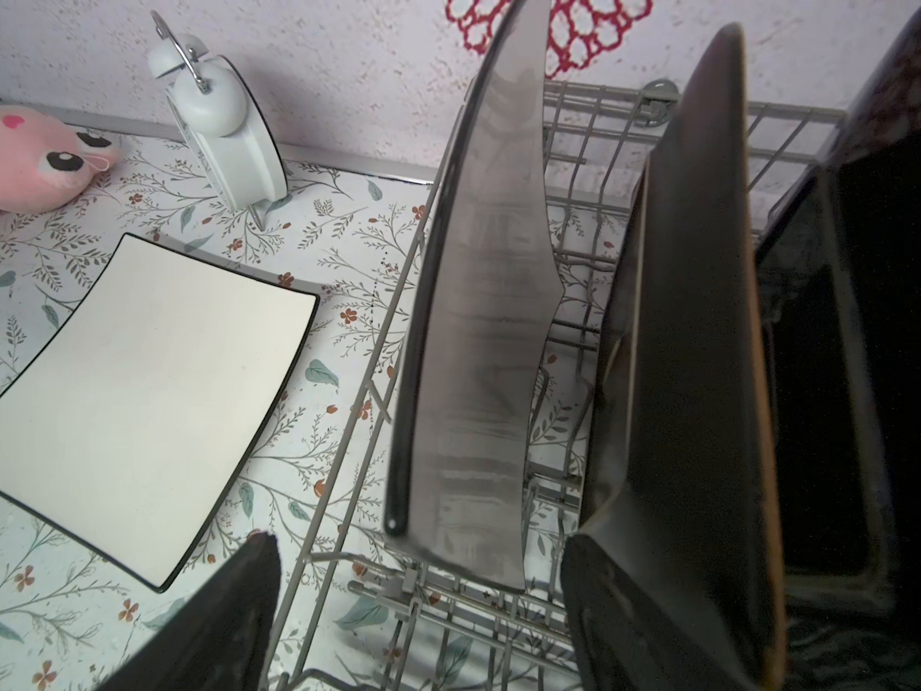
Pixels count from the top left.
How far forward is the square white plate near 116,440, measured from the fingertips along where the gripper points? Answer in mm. 178 millimeters
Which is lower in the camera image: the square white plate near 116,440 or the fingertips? the fingertips
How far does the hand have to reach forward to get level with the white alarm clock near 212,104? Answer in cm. 26.5 centimeters
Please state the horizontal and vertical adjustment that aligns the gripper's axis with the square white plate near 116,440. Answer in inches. 9.4 inches to the left, 4.6 inches down
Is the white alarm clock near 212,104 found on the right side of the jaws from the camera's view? no
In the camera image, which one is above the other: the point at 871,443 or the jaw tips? the point at 871,443
